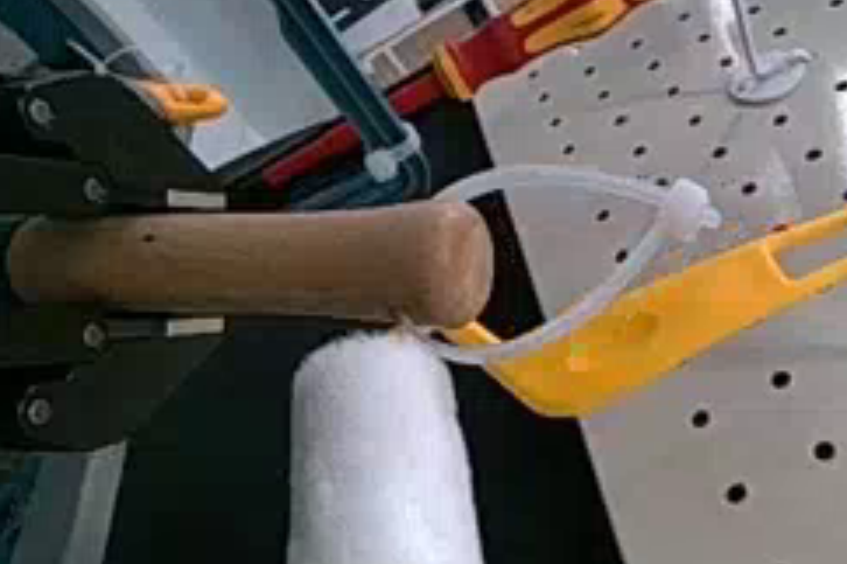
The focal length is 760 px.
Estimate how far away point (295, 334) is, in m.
0.416
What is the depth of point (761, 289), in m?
0.164
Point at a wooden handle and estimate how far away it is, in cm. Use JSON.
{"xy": [372, 264], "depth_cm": 10.4}
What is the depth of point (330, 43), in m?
0.197
